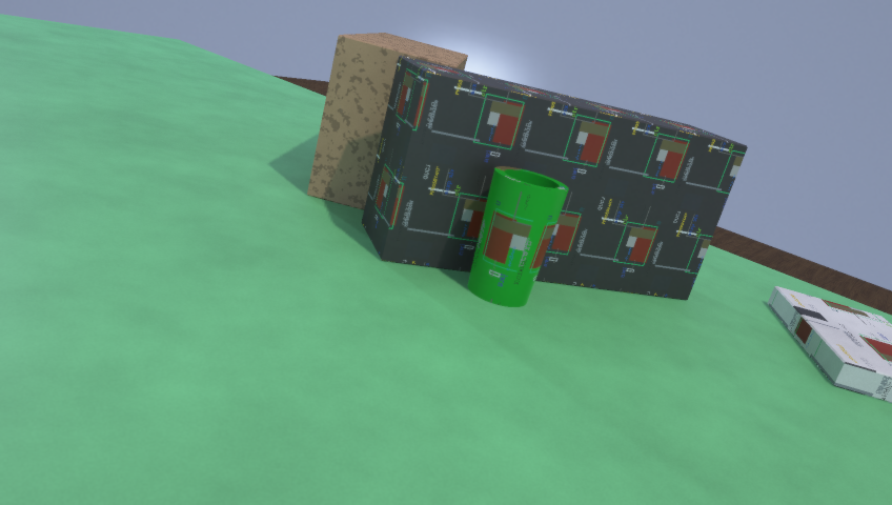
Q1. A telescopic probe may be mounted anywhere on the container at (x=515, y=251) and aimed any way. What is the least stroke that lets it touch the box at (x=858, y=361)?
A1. 0.159m

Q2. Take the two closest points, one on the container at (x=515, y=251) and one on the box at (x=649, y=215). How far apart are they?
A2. 0.005m

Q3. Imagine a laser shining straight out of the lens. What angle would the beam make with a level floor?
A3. 18 degrees

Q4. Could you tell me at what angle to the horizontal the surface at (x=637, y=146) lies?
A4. 90 degrees

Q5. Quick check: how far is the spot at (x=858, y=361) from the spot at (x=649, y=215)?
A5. 0.128m

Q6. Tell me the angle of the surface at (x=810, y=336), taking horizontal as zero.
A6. 89 degrees

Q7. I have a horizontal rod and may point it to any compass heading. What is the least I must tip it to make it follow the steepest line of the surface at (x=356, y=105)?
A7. 90 degrees

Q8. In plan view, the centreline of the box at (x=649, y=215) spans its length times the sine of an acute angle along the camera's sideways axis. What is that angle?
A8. 68 degrees

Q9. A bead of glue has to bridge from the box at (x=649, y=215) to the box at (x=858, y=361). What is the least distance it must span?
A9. 0.062m

